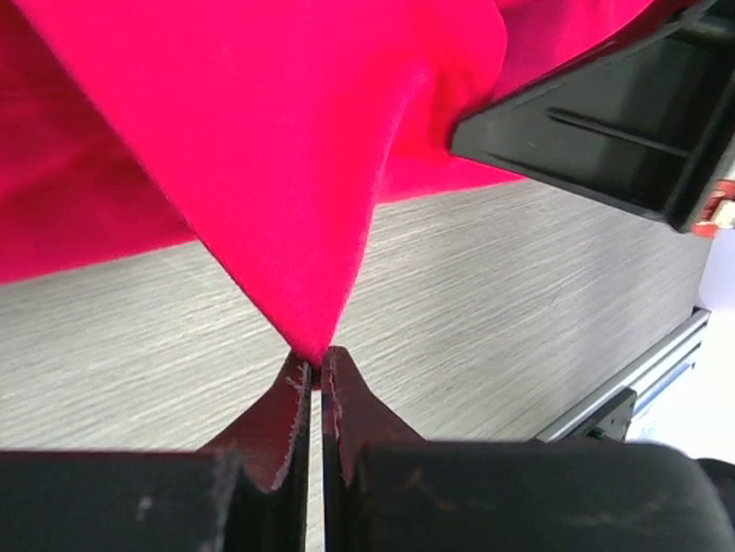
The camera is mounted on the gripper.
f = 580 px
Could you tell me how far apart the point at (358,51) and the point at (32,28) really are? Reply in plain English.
Straight-line distance, the point at (358,51) to the point at (32,28): 9.4 centimeters.
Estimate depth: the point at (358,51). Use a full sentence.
By my estimate, the point at (358,51) is 18.2 centimeters from the camera.
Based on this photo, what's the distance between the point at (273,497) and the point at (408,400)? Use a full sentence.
The straight-line distance between the point at (273,497) and the point at (408,400) is 27.0 centimeters.
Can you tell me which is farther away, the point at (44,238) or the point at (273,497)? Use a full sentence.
Of the point at (44,238) and the point at (273,497), the one with the larger depth is the point at (44,238).
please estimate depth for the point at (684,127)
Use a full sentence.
The range from the camera to the point at (684,127) is 19.8 centimeters.
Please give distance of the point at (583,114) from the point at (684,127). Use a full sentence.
Between the point at (583,114) and the point at (684,127), the distance is 3.2 centimeters.
